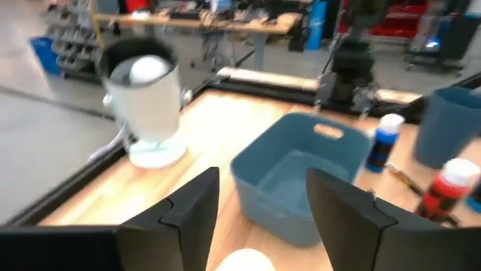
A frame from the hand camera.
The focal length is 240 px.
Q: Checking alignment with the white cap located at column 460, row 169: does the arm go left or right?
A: right
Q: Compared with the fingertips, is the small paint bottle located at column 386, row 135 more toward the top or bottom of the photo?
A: top
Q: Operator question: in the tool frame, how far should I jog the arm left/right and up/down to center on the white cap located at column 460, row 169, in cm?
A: right 24.4 centimetres, down 7.6 centimetres
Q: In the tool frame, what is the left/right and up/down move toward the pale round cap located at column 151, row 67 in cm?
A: left 14.2 centimetres, up 3.1 centimetres
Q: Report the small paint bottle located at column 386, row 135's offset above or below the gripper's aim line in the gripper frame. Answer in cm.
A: down 7.0 centimetres
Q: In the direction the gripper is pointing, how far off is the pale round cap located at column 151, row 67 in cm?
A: 26.4 centimetres
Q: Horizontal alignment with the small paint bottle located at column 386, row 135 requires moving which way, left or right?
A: right
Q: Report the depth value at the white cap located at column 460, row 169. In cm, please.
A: 28.1 centimetres
